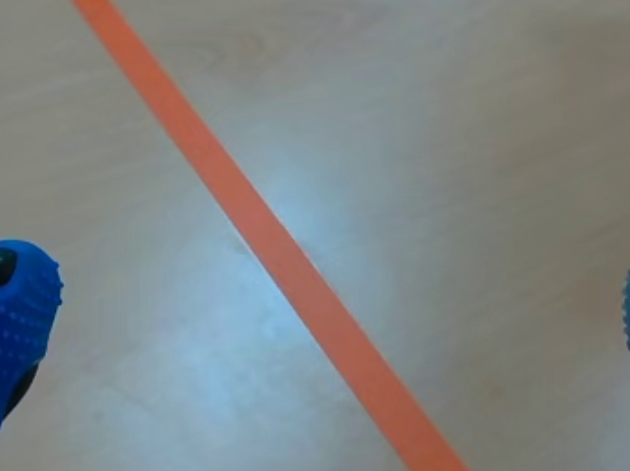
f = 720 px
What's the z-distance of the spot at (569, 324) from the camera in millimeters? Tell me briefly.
Looks like 314 mm.
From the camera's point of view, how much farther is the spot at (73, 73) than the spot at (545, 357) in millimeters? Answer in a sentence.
The spot at (73, 73) is 57 mm farther back.
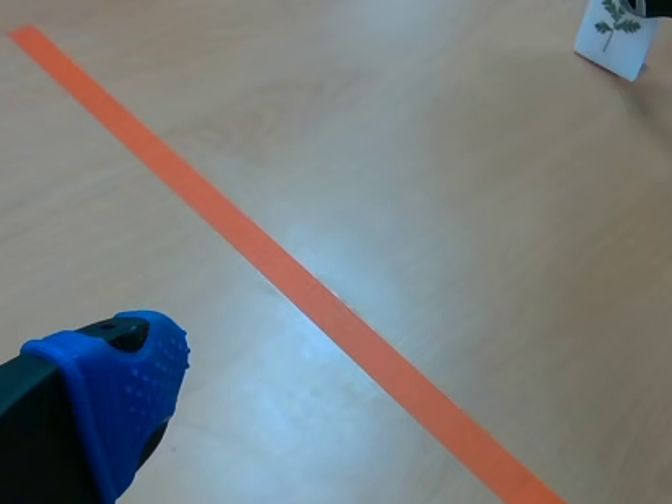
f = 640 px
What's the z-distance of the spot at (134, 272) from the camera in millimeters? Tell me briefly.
Looks like 341 mm.
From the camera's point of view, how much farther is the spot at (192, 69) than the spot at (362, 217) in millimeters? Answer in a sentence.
The spot at (192, 69) is 85 mm farther back.
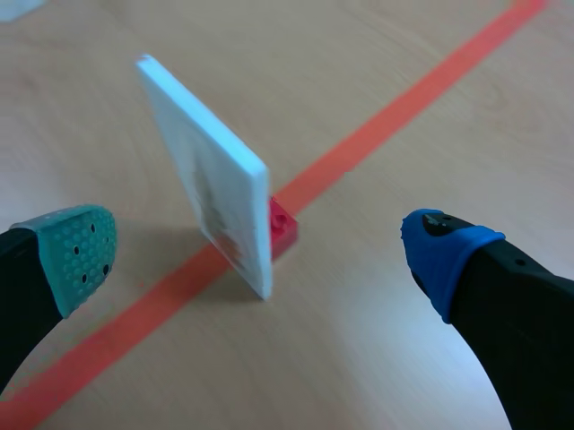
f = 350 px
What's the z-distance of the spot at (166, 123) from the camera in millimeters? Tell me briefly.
Looks like 121 mm.
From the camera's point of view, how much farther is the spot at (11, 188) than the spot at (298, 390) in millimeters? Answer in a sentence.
The spot at (11, 188) is 60 mm farther back.
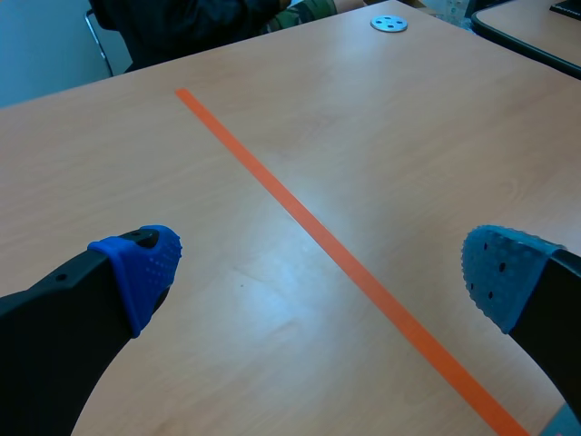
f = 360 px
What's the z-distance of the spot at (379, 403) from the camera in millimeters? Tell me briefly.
Looks like 277 mm.
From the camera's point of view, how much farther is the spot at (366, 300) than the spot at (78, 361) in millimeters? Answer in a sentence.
The spot at (366, 300) is 256 mm farther back.
